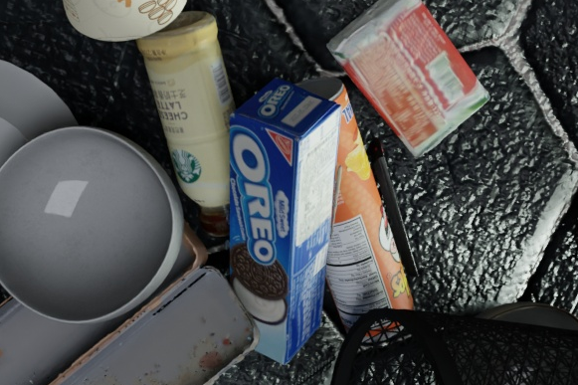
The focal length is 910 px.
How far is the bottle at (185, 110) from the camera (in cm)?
66.4
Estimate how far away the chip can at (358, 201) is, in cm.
71.9
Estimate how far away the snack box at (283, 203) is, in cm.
67.3
